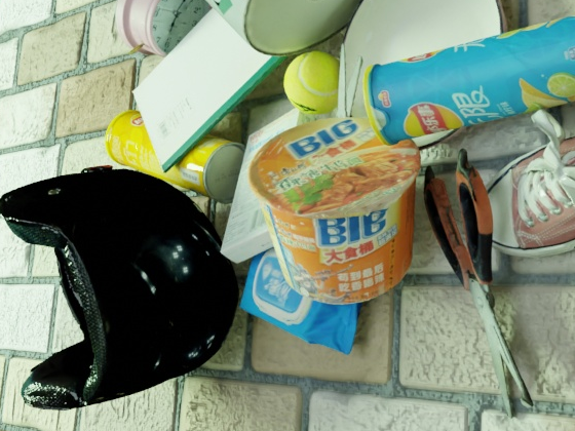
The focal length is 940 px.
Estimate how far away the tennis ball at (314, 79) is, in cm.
96.5
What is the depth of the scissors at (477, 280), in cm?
78.0
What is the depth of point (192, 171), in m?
1.065
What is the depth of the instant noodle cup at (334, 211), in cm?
83.6
